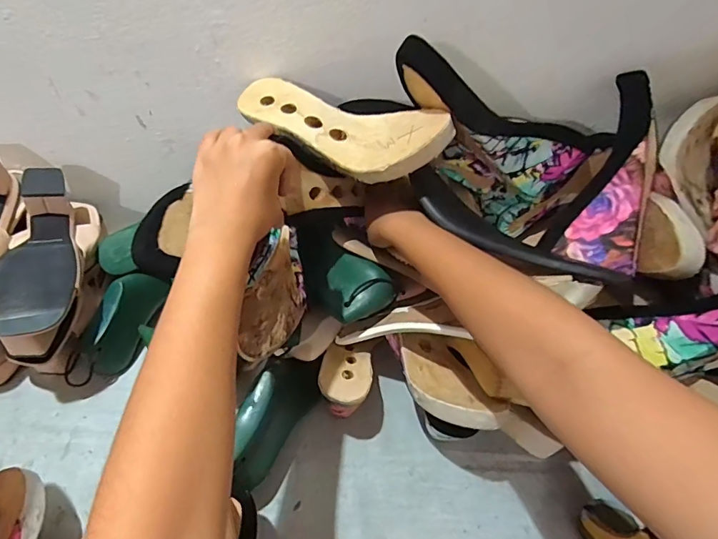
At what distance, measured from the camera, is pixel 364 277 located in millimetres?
524

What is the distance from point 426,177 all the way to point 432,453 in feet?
1.10

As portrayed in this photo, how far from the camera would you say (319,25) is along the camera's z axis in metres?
0.45

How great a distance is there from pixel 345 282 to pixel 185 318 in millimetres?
278

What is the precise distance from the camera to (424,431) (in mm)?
569

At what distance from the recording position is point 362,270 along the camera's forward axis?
530 mm

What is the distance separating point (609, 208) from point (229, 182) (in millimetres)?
378

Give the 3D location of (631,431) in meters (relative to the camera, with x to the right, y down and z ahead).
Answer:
(0.145, 0.087, 0.251)

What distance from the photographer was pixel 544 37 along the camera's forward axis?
55.4 cm

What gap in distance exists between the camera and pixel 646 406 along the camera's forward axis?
256 millimetres

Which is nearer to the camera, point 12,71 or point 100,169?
point 12,71

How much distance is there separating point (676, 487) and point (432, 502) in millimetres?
344

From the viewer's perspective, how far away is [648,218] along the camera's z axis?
0.49 meters

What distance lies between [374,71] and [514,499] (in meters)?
0.51

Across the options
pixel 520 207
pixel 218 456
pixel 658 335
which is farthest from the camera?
pixel 520 207

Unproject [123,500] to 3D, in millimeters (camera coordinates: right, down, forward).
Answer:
(-111, 109, 197)

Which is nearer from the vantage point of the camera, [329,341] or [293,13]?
[293,13]

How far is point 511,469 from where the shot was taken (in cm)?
55.4

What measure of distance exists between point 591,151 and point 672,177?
0.09 meters

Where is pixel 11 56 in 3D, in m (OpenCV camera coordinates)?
(-0.390, -0.238, 0.457)

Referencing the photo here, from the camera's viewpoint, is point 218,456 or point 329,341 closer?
point 218,456

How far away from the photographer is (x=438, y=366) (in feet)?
1.71

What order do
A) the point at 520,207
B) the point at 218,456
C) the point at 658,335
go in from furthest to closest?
the point at 520,207 → the point at 658,335 → the point at 218,456
